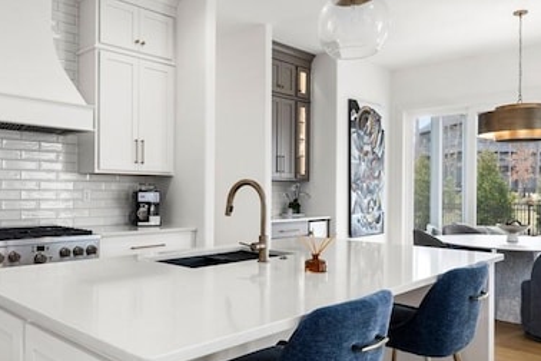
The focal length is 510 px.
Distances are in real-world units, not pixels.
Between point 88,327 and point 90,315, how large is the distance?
100 mm

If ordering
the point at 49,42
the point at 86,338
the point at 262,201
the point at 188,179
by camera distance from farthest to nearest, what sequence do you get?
the point at 188,179 > the point at 49,42 > the point at 262,201 > the point at 86,338

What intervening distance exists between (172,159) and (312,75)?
8.54 feet

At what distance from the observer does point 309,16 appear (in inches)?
198

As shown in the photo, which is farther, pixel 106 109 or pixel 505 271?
pixel 505 271

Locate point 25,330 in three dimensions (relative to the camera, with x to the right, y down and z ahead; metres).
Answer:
(-0.72, 0.44, 1.41)

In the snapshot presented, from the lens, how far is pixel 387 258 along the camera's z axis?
7.97ft

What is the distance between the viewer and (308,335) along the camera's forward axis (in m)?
1.25

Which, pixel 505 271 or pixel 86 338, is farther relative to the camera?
pixel 505 271

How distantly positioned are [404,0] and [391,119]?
8.89 feet

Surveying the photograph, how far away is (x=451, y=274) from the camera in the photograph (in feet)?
6.49

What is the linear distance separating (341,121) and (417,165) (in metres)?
1.64

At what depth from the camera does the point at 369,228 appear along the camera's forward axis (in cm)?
664

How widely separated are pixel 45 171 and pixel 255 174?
75.2 inches

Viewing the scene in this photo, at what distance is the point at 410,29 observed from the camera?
17.9 feet

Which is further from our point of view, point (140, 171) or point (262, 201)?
point (140, 171)

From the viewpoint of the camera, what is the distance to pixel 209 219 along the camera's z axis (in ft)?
13.8

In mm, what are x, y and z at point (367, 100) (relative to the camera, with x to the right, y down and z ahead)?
(1186, -984, 6672)

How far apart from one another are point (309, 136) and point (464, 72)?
6.86ft

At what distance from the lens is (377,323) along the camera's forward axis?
1426mm

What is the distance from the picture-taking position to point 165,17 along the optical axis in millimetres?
4336

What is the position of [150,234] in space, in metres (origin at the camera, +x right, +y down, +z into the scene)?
(-0.92, 0.41, 3.86)

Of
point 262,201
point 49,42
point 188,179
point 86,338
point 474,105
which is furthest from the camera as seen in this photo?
point 474,105
